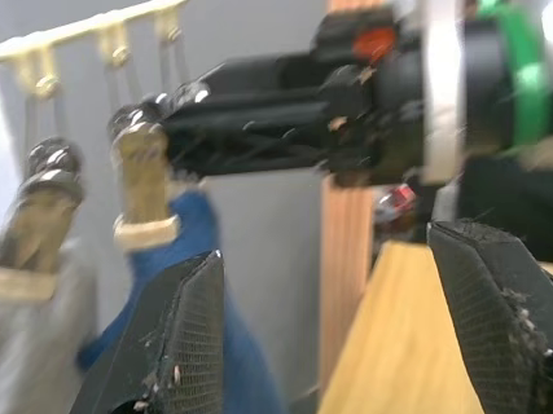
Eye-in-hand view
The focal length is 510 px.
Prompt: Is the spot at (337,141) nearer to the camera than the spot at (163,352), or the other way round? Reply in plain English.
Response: Should be the spot at (163,352).

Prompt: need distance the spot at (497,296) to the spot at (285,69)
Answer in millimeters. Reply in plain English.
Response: They're about 135 mm apart.

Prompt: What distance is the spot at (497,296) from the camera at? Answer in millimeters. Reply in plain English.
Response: 69 mm.

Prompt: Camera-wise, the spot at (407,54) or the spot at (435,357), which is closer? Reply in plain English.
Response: The spot at (407,54) is closest.

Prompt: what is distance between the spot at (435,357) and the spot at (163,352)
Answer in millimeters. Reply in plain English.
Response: Estimated: 441 mm.

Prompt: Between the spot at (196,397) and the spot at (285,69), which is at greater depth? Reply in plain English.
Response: My answer is the spot at (285,69).

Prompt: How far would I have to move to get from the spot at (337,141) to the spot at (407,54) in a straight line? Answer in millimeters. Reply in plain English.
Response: About 37 mm.

